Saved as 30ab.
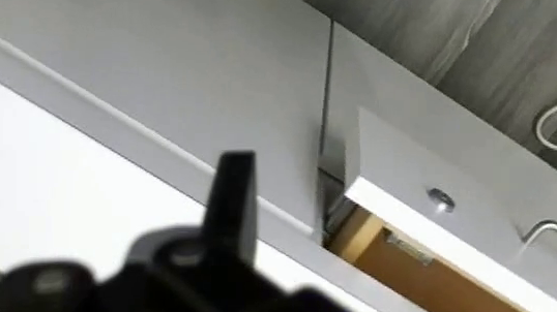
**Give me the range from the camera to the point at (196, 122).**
59.6 cm

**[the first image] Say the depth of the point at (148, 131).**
53.9 cm

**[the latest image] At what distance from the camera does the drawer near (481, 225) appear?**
60.0 cm

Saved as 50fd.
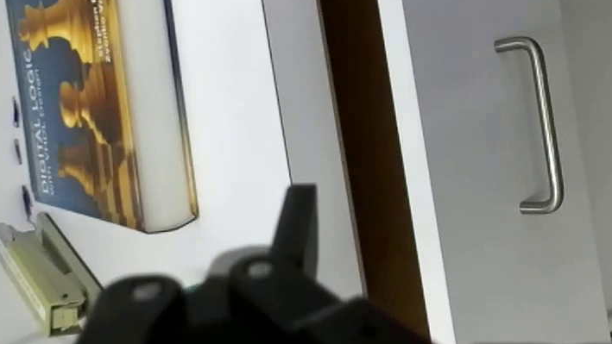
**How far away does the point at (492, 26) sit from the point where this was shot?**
37.8 cm

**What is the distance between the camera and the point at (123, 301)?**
10.9 cm

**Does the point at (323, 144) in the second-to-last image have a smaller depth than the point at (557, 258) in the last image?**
nope

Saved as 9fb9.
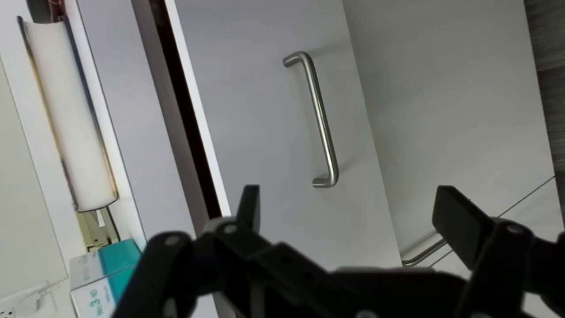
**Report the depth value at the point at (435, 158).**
46.3 cm

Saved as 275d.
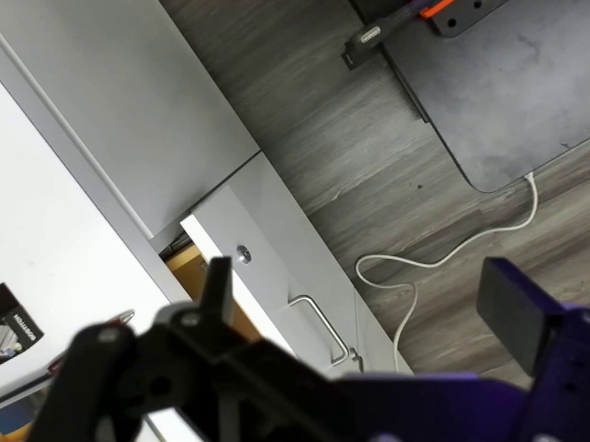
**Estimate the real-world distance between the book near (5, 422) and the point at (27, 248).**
19.8 cm

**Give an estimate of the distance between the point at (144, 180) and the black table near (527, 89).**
42.6 cm

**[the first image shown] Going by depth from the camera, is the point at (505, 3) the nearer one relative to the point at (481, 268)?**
nope

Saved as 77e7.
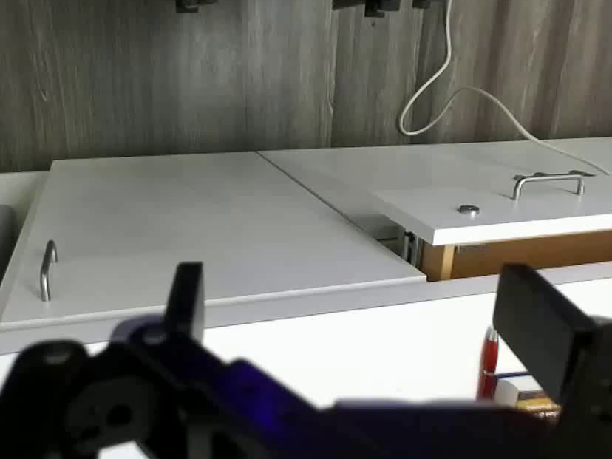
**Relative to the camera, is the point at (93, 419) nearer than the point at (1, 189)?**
yep

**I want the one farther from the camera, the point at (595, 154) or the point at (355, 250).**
the point at (595, 154)

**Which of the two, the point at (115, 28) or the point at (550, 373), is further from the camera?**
the point at (115, 28)

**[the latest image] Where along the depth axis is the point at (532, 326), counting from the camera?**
14.7 cm

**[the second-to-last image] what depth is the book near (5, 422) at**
48.8 cm

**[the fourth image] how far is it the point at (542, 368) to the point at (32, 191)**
47.9 cm

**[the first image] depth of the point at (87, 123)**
50.6 cm

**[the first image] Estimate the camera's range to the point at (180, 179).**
51.5 cm

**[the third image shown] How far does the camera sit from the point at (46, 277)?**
68.5 cm

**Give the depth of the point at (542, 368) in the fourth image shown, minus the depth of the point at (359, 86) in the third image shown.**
-20.5 cm

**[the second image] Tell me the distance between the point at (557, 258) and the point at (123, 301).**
35.4 cm

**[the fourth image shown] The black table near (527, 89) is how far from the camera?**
44.5 cm

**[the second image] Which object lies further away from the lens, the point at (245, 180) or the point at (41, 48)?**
the point at (41, 48)

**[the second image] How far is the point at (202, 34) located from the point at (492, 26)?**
18.2 cm

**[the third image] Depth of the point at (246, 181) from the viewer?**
23.4 cm

